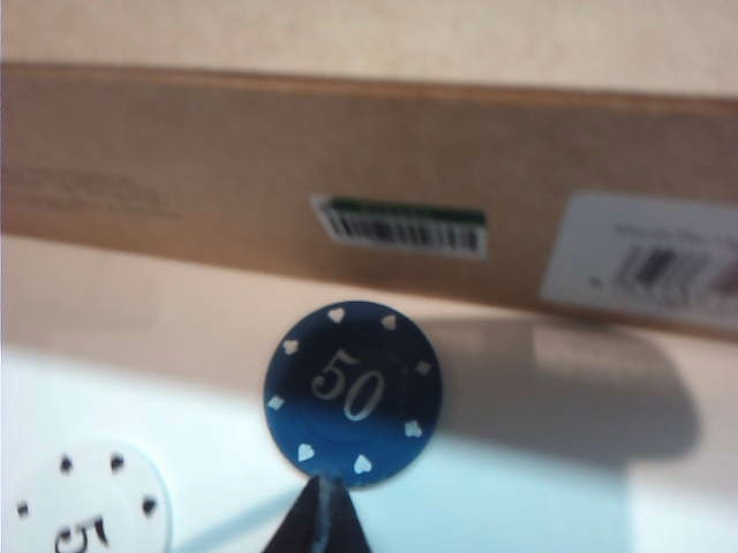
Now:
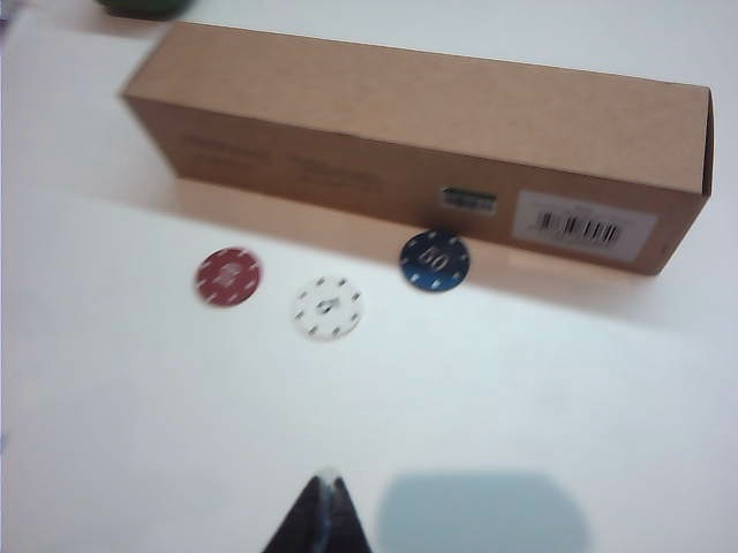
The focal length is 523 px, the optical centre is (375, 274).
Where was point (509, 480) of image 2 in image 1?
out of view
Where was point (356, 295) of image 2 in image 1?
[149, 503]
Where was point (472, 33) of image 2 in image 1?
out of view
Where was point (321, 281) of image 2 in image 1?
[67, 464]
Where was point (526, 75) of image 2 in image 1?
out of view
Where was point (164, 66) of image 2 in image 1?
out of view
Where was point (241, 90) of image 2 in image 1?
out of view
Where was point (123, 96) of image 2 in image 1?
out of view
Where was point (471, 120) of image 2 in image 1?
out of view
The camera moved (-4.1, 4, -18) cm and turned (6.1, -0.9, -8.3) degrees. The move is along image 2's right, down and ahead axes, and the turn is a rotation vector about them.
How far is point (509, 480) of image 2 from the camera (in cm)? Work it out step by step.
Match in image 1: out of view, so can't triangulate
Depth by eye ≈ 23.5 cm
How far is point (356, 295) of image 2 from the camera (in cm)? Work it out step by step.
Match in image 1: (149, 503)
Lens distortion: small
With the camera's turn undone = (149, 503) rotated by (-6.1, 0.9, 8.3) degrees = (111, 534)
Disparity in x = 111 - 356 = -245 px
Pixels from centre = 111 - 375 = -264 px
Depth = (focal length · move right - pixels from centre · move ahead) / disparity = (523 · (-4.1) - (-264) · (-18)) / (-245) = (-2144.3 - 4752) / (-245) = -6896.3 / (-245) = 28.1 cm
